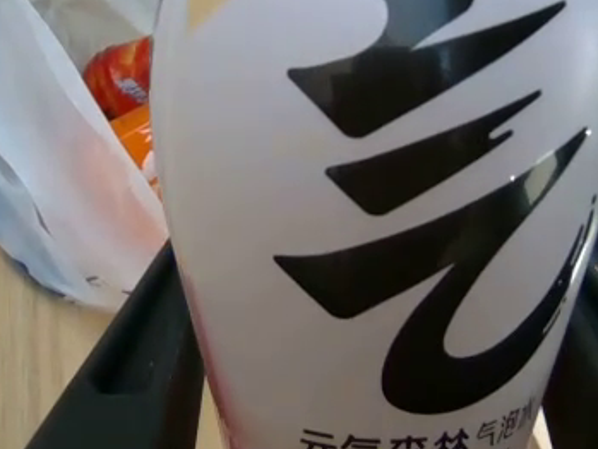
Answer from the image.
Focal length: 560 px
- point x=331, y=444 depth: 3.1 inches
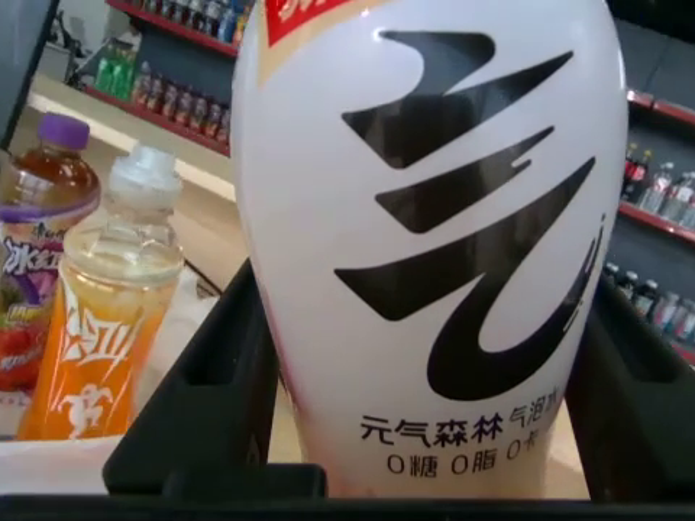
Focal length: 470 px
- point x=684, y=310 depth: 65.4 inches
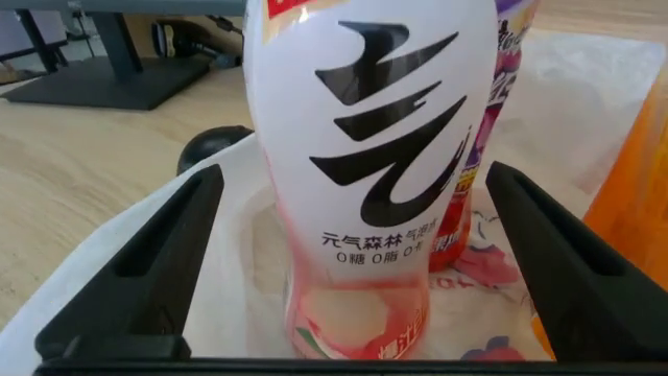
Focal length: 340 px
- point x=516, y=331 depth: 7.2 inches
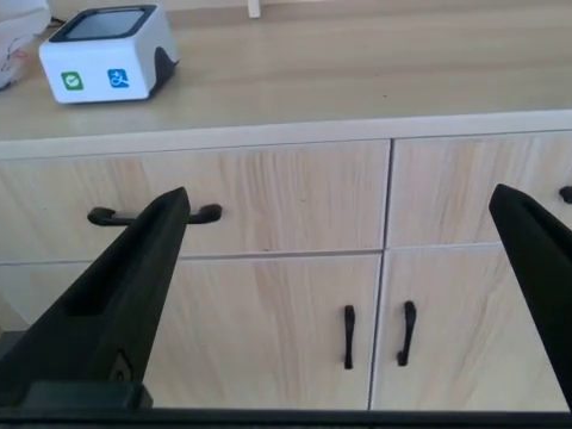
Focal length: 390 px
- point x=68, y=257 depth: 18.1 inches
